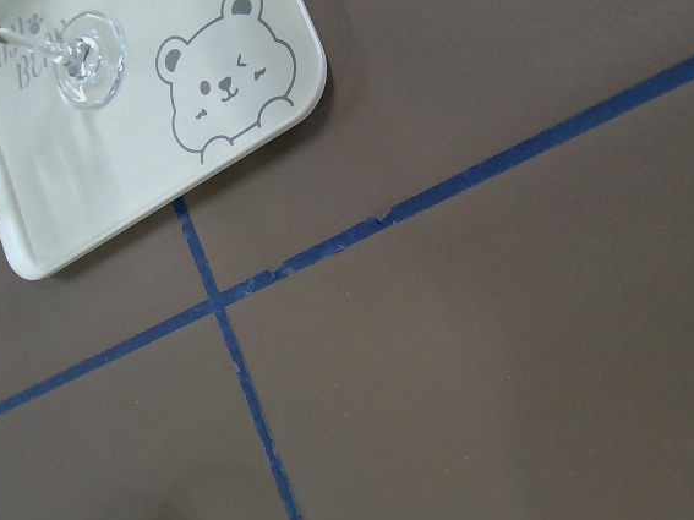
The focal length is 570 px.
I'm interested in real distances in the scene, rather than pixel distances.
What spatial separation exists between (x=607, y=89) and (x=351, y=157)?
13.9 centimetres

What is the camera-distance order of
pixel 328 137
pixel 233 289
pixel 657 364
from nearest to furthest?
1. pixel 657 364
2. pixel 328 137
3. pixel 233 289

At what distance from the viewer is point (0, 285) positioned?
1.559 feet

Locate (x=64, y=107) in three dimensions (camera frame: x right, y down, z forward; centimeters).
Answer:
(-21.4, -11.6, 43.0)

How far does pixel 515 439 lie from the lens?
300 mm

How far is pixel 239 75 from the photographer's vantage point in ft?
1.18

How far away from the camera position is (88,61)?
41.1cm

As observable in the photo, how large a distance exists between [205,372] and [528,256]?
22.7 centimetres

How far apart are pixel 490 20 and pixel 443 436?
0.743ft

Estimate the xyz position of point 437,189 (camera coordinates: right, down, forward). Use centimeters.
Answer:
(5.0, -3.9, 31.0)

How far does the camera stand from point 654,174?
26.5 cm

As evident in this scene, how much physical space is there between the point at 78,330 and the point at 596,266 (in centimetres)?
36.9

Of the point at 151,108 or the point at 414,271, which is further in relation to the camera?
the point at 151,108

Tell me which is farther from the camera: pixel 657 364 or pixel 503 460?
pixel 503 460

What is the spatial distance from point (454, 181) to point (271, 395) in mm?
178

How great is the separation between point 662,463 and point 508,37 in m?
0.22

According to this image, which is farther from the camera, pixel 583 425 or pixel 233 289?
pixel 233 289

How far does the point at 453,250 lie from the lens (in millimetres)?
309

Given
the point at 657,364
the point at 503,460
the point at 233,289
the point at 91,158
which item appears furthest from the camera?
the point at 91,158

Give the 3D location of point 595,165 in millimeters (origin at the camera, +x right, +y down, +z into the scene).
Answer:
(122, -46, 276)

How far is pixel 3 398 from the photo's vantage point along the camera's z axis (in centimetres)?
48.2

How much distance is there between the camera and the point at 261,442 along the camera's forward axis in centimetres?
37.0

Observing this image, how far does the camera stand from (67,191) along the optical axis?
0.43 m
